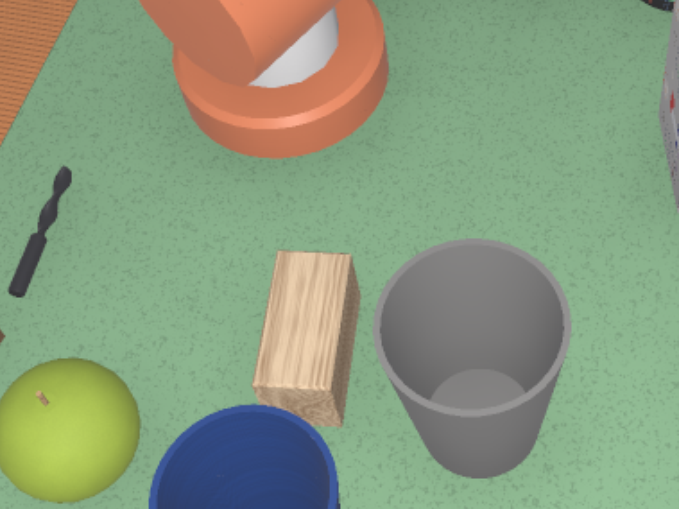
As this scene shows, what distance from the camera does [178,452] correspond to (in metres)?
0.50

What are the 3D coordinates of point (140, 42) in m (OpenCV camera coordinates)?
(-0.117, -0.125, 0.752)

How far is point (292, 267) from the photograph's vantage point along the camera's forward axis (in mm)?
608

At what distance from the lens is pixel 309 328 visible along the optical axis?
59.0cm

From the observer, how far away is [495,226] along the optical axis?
65.8cm

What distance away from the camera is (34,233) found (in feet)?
2.23

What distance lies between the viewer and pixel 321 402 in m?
0.59

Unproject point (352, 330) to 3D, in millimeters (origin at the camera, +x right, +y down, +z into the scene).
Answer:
(6, 37, 624)

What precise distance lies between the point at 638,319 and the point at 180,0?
0.27 meters

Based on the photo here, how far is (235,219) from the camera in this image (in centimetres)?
68.0

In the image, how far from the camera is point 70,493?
578mm

